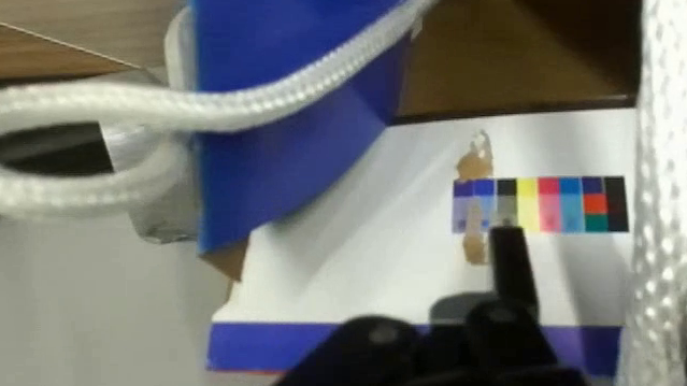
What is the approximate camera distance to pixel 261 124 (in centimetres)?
14.4

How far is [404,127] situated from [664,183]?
0.252 ft

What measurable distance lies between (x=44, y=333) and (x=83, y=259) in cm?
4.1

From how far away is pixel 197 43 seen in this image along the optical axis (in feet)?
0.429

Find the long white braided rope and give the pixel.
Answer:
[678,51]

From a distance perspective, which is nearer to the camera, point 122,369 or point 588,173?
point 588,173

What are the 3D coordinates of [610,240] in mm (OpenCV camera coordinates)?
(58, 11, 167)

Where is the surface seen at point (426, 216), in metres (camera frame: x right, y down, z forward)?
(0.019, 0.005, 0.180)

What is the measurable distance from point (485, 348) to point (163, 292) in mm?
188

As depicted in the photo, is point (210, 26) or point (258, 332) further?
point (258, 332)

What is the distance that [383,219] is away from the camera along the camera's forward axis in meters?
0.181

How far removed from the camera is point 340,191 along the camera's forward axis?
0.186 m

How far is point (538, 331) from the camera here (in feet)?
0.392

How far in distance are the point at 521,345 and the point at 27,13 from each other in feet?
1.094

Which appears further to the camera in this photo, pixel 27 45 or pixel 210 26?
pixel 27 45

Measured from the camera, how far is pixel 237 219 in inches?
5.96

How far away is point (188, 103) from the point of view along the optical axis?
139mm

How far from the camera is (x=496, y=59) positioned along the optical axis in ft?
1.188
